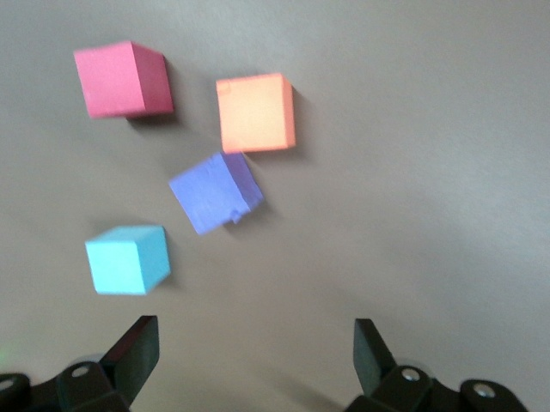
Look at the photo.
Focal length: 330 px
Input: If the arm swaps the places of the orange block located at x=256, y=112 and the pink block located at x=123, y=76, which way does the orange block located at x=256, y=112 travel in the image, left or right?
Output: left
Input: For a loop over y counting down from height-1 in top-left-origin pixel coordinates, which is reached first, the orange block located at x=256, y=112 or the purple block located at x=216, y=192?
Output: the purple block
Input: Which direction, right or left, in the image should the purple block located at x=216, y=192 be carried to place it onto the pink block located at x=123, y=76?
Output: left
Input: Cropping slivers off the image's lower edge, which object is lost sooner, the purple block located at x=216, y=192 or the pink block located at x=123, y=76?
Output: the purple block
